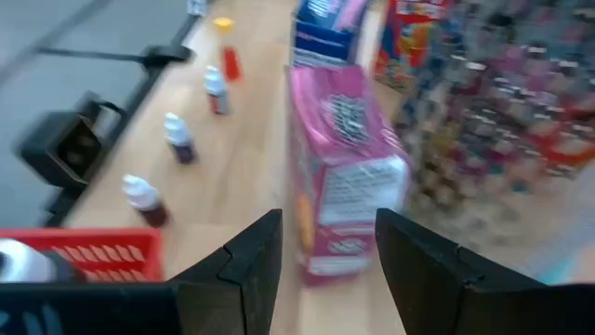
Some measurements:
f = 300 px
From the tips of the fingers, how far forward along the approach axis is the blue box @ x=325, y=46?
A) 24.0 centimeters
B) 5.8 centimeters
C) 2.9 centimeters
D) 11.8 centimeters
D) 11.8 centimeters
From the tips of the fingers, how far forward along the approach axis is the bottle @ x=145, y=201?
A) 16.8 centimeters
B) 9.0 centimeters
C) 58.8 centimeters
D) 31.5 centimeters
B) 9.0 centimeters
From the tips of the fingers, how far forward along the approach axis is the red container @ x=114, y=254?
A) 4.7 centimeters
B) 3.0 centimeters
A) 4.7 centimeters
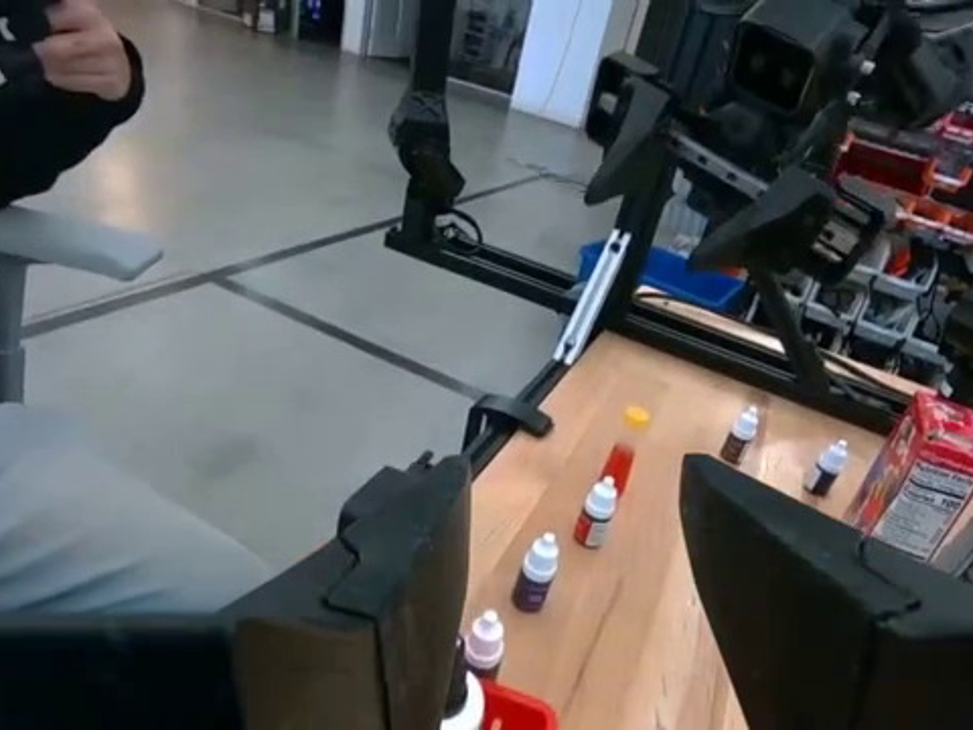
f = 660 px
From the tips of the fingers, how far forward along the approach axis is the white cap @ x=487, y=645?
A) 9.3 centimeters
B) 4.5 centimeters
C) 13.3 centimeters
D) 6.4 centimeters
C) 13.3 centimeters
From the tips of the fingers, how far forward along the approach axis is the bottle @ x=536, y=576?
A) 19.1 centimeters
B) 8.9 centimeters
A) 19.1 centimeters
